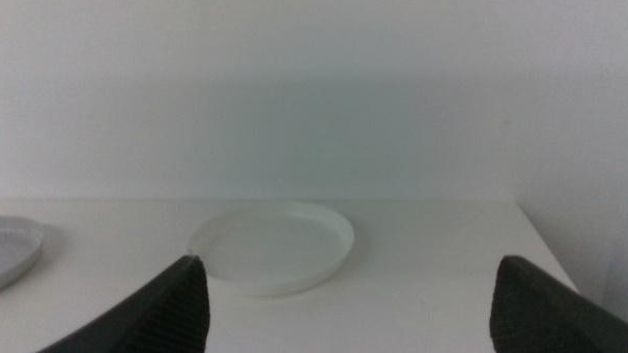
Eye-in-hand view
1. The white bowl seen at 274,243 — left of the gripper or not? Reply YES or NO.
YES
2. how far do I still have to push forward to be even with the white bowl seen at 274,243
Approximately 38.8 cm
